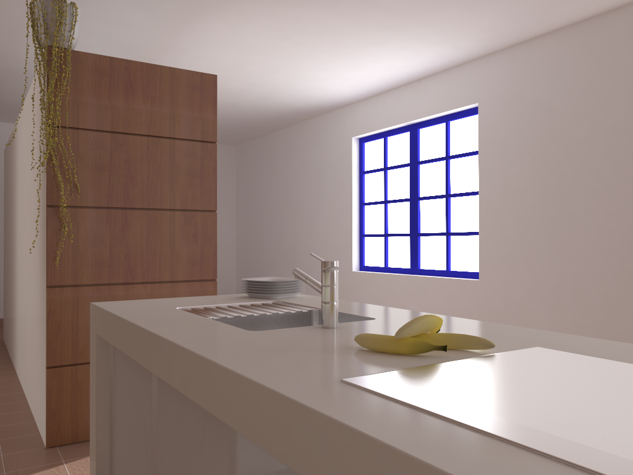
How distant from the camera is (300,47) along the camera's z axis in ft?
13.6

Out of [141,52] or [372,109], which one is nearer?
[141,52]

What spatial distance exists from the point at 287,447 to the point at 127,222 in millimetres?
2390

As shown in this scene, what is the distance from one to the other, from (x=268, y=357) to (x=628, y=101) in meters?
3.32

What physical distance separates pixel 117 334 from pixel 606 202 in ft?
10.3

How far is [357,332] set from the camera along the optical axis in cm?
133

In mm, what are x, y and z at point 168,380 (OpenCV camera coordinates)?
(-333, 320, 1231)

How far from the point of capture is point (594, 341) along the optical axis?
3.96ft

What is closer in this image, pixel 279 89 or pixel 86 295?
pixel 86 295

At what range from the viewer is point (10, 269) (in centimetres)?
489

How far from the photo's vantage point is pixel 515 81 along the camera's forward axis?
13.5ft

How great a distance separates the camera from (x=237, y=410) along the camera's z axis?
0.92m

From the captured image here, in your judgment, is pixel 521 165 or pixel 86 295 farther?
pixel 521 165

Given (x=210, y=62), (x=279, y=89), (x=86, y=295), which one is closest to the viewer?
(x=86, y=295)

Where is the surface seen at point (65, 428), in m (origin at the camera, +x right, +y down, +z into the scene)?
(-1.26, 0.96, 2.75)

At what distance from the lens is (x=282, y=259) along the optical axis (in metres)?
7.15

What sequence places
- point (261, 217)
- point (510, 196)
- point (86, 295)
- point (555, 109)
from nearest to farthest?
point (86, 295), point (555, 109), point (510, 196), point (261, 217)

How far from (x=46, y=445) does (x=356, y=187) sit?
13.0 ft

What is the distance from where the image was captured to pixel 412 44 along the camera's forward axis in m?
4.10

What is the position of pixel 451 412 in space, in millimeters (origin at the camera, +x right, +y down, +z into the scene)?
(170, 220, 691)

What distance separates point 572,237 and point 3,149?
643cm

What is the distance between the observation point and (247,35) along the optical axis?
3921mm

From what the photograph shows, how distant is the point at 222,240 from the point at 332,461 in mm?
7727
